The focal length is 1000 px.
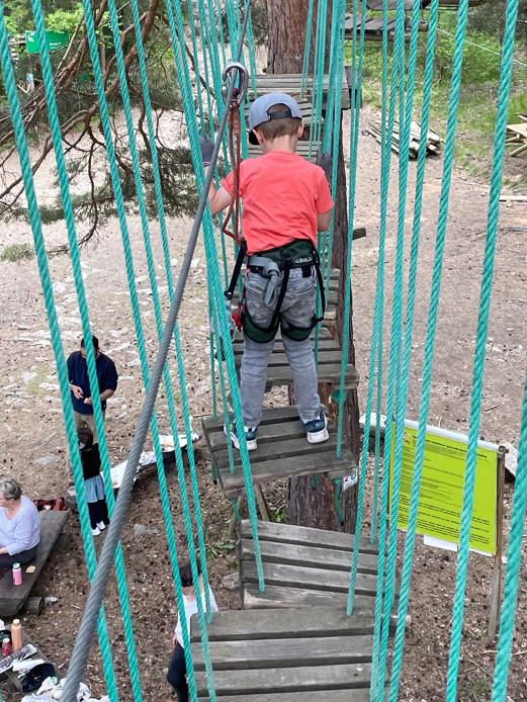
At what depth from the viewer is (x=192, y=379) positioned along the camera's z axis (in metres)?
6.73

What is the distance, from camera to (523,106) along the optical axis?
12244 mm

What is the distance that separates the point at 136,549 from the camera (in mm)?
5052

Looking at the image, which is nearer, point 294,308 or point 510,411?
point 294,308

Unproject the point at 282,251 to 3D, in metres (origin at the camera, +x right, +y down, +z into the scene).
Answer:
(0.06, -0.30, 2.96)

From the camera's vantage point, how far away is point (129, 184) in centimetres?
525

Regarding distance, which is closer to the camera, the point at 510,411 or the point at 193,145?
the point at 193,145

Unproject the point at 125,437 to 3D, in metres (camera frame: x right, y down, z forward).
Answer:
(-0.81, 0.50, 6.08)

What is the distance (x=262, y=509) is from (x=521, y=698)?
4.93 feet

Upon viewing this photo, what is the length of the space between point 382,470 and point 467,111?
9.10 meters

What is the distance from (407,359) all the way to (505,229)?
7175 millimetres

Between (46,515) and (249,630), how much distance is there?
3.01 meters

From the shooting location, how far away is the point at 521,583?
4723 mm

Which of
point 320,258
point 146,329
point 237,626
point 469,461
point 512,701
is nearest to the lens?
point 469,461

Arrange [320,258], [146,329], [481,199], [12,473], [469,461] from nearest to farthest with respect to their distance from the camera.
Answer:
1. [469,461]
2. [320,258]
3. [12,473]
4. [146,329]
5. [481,199]

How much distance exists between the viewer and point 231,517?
212 inches

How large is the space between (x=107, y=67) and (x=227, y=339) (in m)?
3.72

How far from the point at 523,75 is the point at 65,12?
6.20 meters

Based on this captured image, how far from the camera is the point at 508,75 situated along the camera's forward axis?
49.9 inches

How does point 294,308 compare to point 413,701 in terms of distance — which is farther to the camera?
point 413,701

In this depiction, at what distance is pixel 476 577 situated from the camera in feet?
16.4

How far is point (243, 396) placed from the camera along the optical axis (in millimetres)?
3142

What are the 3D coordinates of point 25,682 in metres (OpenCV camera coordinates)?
(-0.94, 1.30, 4.21)
